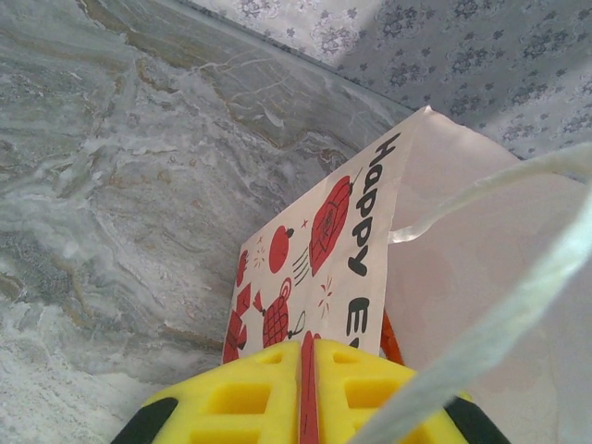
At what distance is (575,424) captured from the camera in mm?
189

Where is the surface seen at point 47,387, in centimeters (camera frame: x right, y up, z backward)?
(-19.9, -12.9, -28.2)

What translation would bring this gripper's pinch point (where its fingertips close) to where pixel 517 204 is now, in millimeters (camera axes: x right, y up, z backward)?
(126, 45, -118)

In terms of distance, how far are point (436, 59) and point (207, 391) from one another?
54.1 cm

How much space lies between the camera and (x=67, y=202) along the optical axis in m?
0.329

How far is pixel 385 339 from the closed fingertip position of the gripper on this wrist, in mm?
247

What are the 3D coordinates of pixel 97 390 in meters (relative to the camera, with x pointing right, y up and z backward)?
(-0.166, -0.138, -0.294)

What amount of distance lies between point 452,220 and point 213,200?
9.53 inches

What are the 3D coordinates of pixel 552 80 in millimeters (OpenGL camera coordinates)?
(352, 199, -500)

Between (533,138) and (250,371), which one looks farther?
(533,138)

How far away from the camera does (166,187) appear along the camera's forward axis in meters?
0.370

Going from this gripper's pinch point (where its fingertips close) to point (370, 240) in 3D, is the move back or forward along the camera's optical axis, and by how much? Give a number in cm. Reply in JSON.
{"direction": "forward", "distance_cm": 4.1}

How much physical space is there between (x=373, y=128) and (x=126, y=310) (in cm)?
38.7

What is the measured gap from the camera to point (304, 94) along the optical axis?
484 mm

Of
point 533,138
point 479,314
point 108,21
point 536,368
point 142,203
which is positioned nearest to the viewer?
point 536,368

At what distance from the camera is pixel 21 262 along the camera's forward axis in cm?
30.1

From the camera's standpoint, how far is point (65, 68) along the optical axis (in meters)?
0.367

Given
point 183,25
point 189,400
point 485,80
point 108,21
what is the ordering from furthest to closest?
point 485,80 → point 183,25 → point 108,21 → point 189,400

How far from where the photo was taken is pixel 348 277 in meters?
0.141

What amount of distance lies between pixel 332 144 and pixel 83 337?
0.346 meters

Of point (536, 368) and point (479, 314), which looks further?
point (479, 314)

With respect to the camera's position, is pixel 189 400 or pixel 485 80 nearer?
pixel 189 400

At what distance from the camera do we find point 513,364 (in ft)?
0.713

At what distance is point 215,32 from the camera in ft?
1.505

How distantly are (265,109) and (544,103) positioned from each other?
0.420 metres

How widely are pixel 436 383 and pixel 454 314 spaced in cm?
21.1

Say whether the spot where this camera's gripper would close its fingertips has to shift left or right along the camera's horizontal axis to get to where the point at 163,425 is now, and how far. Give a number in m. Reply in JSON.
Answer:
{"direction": "left", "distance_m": 0.023}
